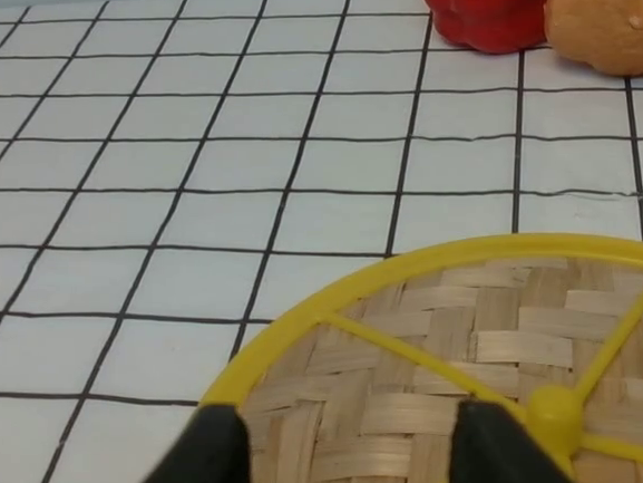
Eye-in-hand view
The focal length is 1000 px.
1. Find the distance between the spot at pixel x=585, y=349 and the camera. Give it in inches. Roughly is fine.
Around 11 inches.
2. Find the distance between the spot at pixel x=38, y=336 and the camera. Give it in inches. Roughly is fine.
Around 15 inches.
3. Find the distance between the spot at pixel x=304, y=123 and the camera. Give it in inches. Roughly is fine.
Around 19 inches.
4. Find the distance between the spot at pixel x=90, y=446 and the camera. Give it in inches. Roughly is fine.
Around 13 inches.
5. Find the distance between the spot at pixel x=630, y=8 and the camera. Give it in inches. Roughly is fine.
Around 17 inches.
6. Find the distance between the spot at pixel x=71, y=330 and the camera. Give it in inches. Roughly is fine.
Around 15 inches.
